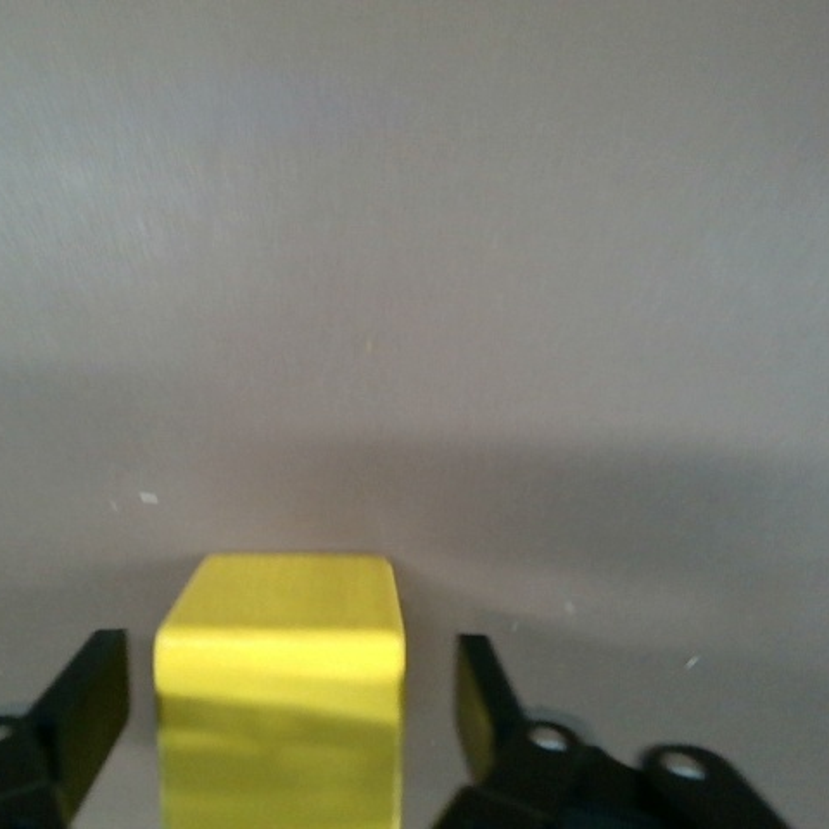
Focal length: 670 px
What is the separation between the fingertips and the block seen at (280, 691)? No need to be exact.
0.04 meters
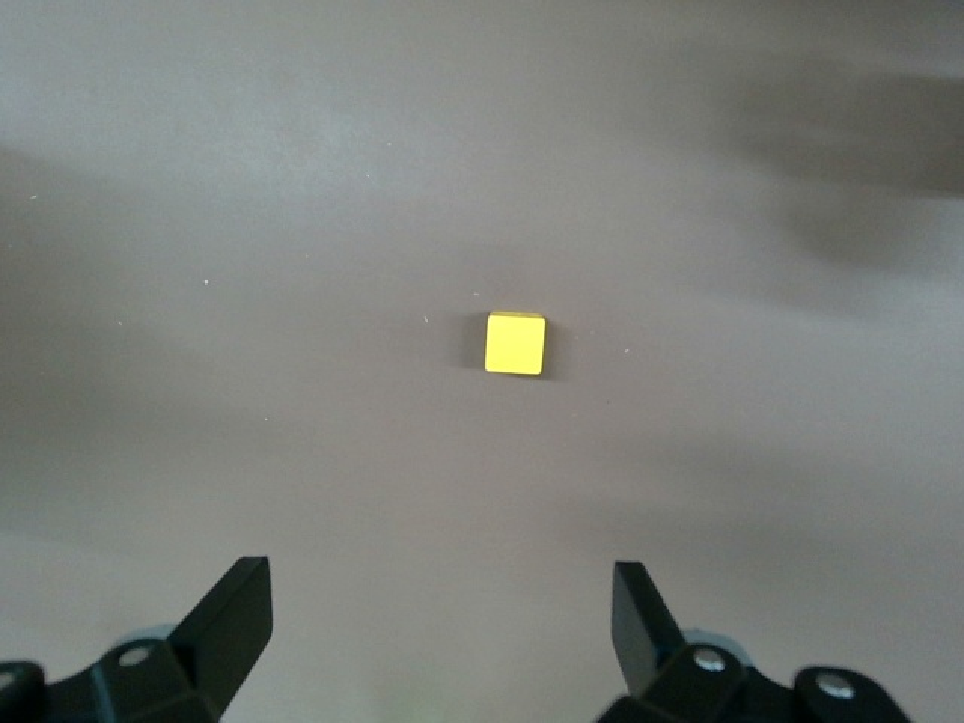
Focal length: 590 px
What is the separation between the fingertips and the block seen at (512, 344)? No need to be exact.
0.37 meters
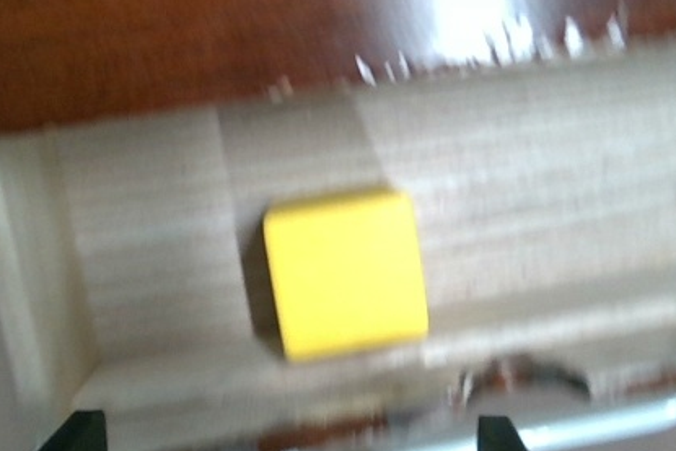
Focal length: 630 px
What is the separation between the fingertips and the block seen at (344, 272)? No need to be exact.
0.06 meters
